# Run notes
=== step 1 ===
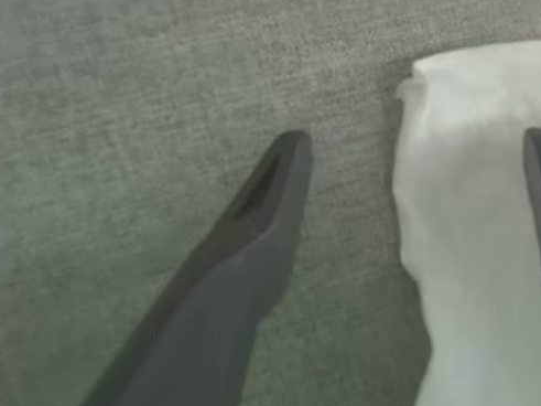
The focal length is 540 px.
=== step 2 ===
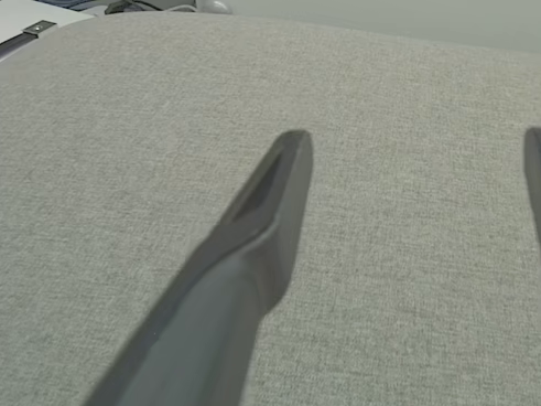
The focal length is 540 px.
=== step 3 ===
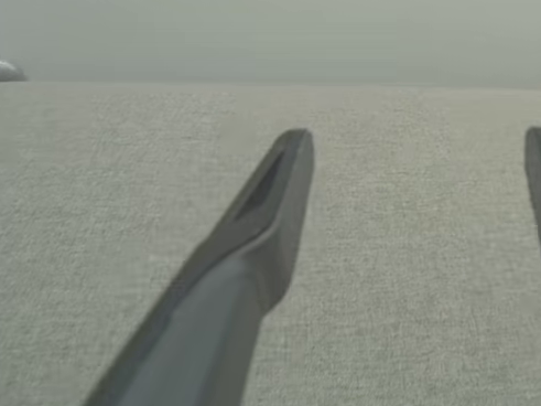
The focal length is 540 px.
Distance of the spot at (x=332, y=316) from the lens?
approximately 25.4 centimetres
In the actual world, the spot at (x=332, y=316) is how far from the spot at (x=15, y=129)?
approximately 24.7 centimetres
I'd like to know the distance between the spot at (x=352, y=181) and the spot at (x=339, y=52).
approximately 35.7 centimetres
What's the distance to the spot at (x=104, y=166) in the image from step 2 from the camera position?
approximately 32.0 centimetres
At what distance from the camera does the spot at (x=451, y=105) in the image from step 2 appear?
approximately 33.6 centimetres
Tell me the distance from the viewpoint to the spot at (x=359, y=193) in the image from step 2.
approximately 28.5 centimetres
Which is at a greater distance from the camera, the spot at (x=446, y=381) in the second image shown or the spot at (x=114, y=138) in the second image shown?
the spot at (x=114, y=138) in the second image shown
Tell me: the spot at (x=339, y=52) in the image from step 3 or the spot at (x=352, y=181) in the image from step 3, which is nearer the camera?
the spot at (x=352, y=181) in the image from step 3
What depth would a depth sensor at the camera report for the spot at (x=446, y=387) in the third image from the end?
approximately 10.7 centimetres
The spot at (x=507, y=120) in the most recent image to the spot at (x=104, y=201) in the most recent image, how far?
approximately 27.5 centimetres
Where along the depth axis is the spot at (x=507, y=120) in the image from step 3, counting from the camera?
approximately 37.6 centimetres
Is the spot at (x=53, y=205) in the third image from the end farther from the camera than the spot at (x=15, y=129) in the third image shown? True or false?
false
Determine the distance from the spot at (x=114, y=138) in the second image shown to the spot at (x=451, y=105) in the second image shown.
approximately 20.7 centimetres
